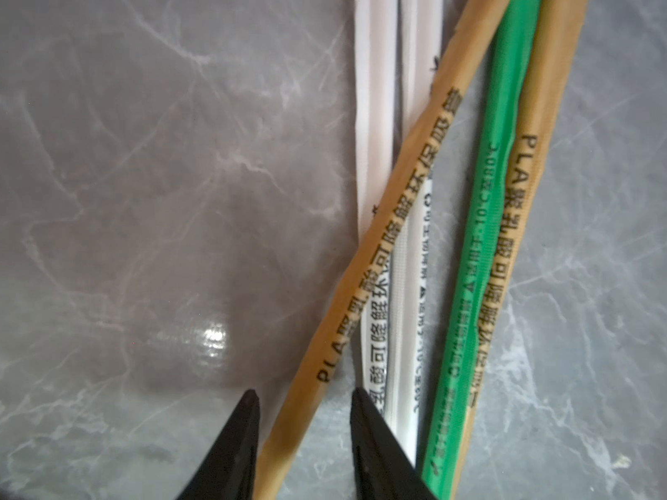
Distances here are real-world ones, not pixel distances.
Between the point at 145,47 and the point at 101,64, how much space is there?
0.014m

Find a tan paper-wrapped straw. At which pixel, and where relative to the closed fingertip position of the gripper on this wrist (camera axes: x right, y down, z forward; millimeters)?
(392, 216), offset (26, -59, -10)

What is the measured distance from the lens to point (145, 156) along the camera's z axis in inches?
3.34

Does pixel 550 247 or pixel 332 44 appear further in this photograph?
pixel 550 247

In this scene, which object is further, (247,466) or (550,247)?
(550,247)

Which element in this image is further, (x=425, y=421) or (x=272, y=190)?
(x=425, y=421)

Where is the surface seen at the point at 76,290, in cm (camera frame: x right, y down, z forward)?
(-8.9, 1.3, 8.9)

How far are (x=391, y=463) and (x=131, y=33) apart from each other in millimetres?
132

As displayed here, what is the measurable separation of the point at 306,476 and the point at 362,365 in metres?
0.049

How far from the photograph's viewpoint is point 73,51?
7.7 cm

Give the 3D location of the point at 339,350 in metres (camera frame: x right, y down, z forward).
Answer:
(0.001, 0.030, 0.091)

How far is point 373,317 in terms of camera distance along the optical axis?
98mm

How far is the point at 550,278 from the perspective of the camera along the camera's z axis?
4.35 inches

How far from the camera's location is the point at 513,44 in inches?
3.54

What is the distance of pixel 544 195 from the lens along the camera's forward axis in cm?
10.5

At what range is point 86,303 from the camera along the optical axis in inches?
3.53

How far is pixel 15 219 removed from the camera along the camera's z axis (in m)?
0.082

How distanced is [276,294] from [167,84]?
72 mm
